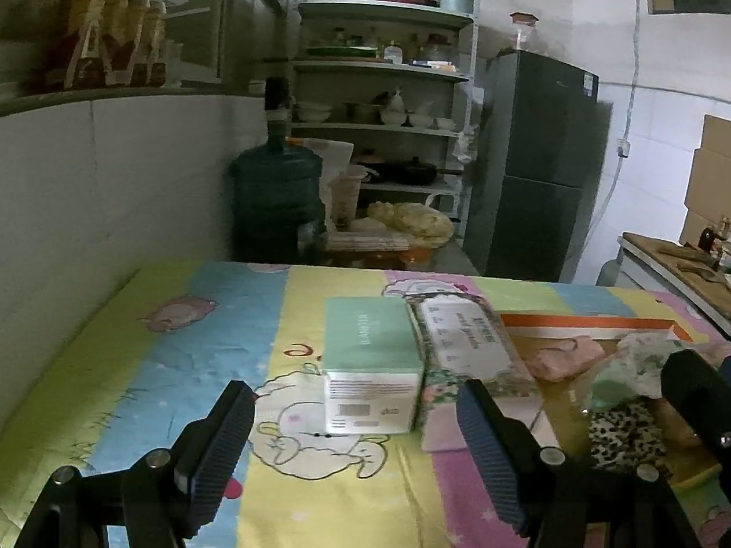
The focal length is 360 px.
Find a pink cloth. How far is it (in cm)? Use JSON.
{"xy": [562, 360], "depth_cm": 29.1}
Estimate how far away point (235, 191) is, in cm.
94.0
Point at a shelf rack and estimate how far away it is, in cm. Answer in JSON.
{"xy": [381, 127], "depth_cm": 176.5}
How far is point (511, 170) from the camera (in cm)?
172.0
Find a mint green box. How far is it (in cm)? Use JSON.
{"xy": [371, 365], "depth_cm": 21.5}
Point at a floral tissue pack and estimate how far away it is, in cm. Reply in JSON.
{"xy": [469, 345], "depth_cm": 24.9}
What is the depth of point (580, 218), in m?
1.928
